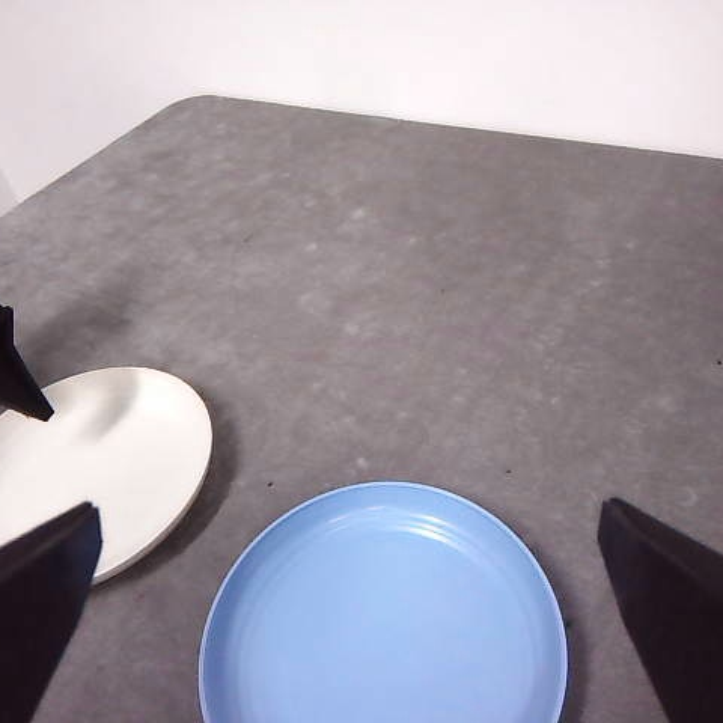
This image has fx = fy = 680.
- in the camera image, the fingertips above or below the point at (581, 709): above
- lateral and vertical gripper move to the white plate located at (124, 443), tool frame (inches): left: 6.8 and down: 7.0
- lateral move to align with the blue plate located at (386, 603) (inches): right: 0.8
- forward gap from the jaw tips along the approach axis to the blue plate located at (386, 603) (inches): 8.6
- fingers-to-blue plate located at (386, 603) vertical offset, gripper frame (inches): down: 8.2
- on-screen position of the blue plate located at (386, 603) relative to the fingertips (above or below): below
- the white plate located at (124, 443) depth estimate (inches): 20.5
